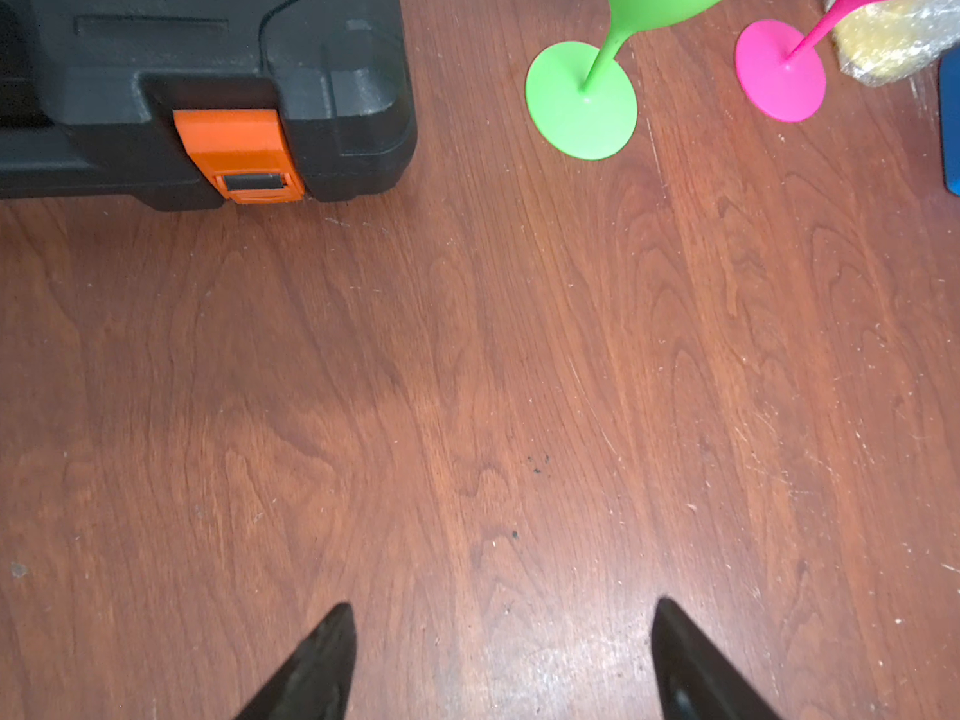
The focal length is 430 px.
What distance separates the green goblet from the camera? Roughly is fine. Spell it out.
twenty-seven centimetres
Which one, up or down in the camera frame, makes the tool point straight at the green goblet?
up
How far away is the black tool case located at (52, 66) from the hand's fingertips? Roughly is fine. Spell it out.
twenty-one centimetres
